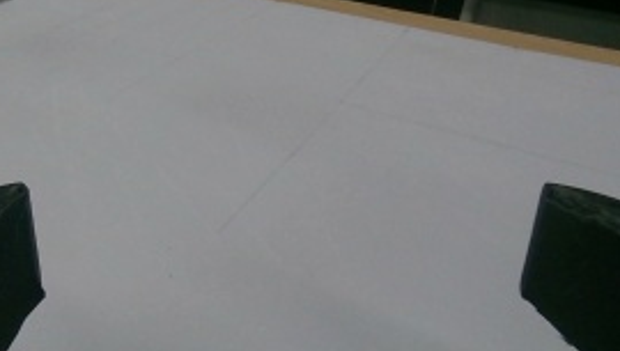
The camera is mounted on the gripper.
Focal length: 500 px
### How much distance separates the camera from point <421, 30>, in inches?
16.2

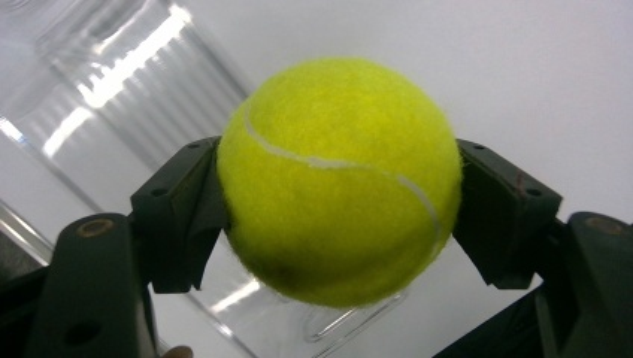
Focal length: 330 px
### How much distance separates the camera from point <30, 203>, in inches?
9.1

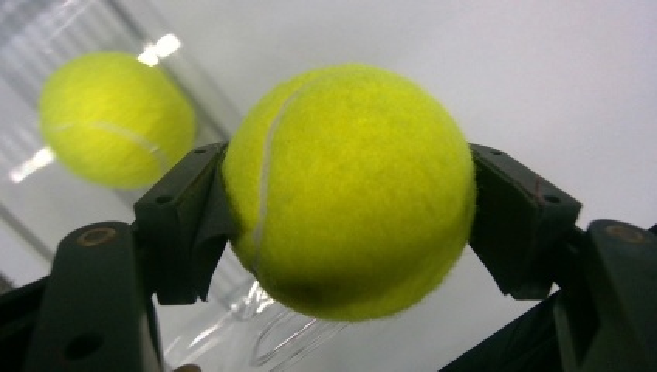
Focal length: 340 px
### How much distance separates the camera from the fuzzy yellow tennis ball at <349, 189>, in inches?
2.8

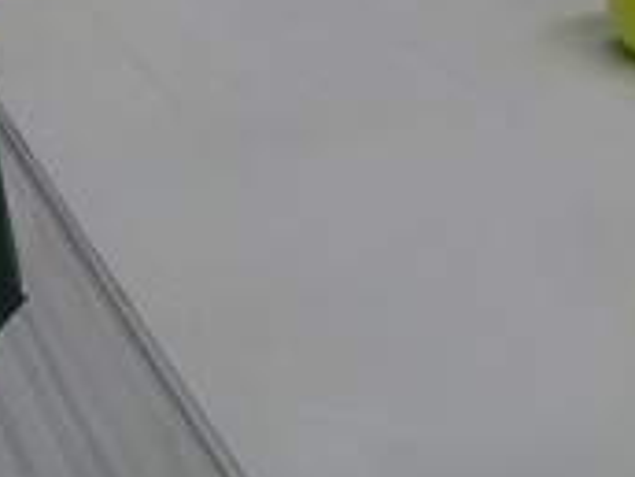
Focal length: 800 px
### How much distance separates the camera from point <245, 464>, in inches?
8.0

